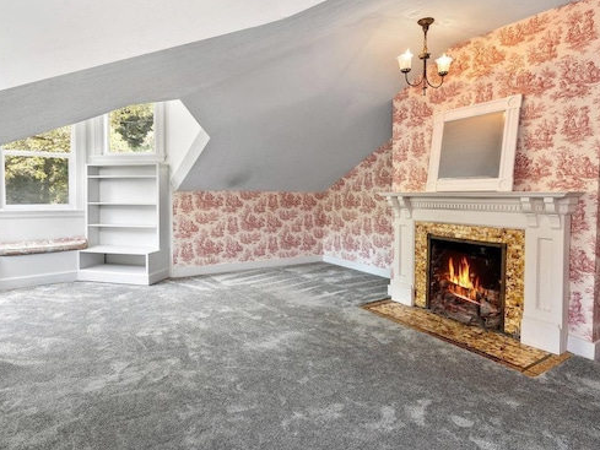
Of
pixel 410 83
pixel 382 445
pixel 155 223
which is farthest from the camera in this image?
pixel 155 223

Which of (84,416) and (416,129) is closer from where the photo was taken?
(84,416)

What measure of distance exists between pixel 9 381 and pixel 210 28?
7.73 ft

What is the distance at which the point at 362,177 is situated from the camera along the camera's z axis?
18.0 feet

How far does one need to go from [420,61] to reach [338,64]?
86 centimetres

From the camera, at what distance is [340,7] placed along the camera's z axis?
2049mm

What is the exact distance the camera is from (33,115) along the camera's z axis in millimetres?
1798

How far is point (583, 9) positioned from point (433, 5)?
1.03 meters

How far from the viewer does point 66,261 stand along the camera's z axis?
452cm

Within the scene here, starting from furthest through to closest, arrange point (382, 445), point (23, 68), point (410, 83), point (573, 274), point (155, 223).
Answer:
point (155, 223) → point (410, 83) → point (573, 274) → point (382, 445) → point (23, 68)

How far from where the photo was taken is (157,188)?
4.67 meters

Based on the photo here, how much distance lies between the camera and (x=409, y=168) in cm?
391

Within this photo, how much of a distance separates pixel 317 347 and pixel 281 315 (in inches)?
30.1

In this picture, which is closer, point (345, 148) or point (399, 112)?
point (399, 112)

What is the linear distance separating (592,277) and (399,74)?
2442 mm

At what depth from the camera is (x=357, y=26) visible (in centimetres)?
277

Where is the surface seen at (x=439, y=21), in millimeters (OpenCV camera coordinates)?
(1093, -1600, 2833)

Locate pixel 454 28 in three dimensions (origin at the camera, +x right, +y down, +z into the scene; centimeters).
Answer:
(127, -162, 299)

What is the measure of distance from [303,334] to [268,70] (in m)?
2.28

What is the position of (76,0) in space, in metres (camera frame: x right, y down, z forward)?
(-0.83, -0.84, 1.30)

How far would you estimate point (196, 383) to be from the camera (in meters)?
2.22

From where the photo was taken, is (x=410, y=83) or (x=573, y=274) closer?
(x=573, y=274)

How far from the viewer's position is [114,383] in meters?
2.21
